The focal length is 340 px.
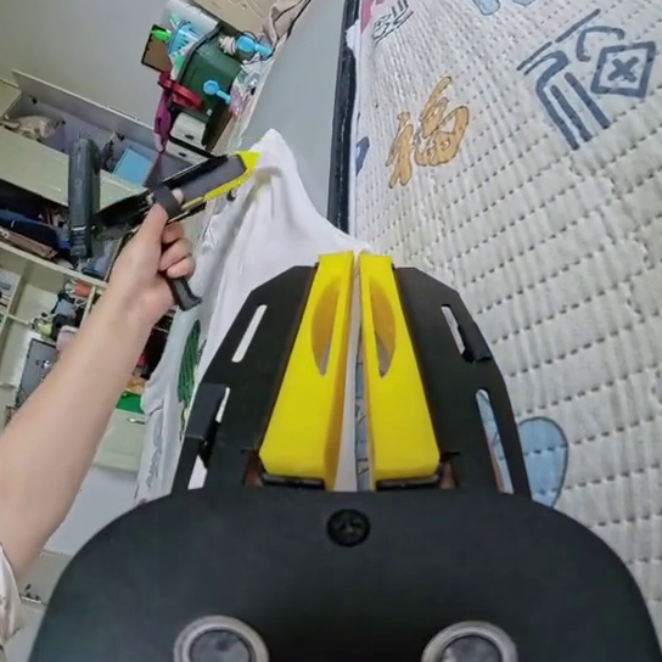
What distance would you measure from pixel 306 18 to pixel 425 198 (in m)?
1.138

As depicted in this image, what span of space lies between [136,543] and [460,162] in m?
0.211

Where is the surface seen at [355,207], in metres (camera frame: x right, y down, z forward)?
(0.019, -0.095, 0.255)

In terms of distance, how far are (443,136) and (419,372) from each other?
0.585 feet

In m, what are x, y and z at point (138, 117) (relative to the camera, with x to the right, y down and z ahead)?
(-1.836, -1.871, 2.486)

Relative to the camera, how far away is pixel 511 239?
5.51 inches

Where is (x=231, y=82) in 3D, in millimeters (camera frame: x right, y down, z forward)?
(-690, -1604, 1830)

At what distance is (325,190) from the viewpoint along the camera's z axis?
0.926ft

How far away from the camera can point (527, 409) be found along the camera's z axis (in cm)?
12.2

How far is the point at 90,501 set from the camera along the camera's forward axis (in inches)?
107.13

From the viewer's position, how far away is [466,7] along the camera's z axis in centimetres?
18.3

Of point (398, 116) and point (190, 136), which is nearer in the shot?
point (398, 116)

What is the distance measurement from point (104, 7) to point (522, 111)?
3.172 m

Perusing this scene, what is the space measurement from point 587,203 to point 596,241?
18 millimetres

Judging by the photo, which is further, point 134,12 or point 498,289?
point 134,12

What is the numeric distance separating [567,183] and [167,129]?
2807 millimetres

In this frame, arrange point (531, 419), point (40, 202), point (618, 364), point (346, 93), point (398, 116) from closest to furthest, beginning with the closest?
1. point (618, 364)
2. point (531, 419)
3. point (398, 116)
4. point (346, 93)
5. point (40, 202)

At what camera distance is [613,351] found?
9.6cm

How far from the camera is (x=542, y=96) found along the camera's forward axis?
0.129 meters

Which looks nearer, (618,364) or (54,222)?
(618,364)

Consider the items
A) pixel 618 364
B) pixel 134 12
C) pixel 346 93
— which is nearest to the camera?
pixel 618 364

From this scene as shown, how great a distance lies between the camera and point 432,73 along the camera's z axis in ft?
0.684

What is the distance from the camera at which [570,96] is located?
0.115 m
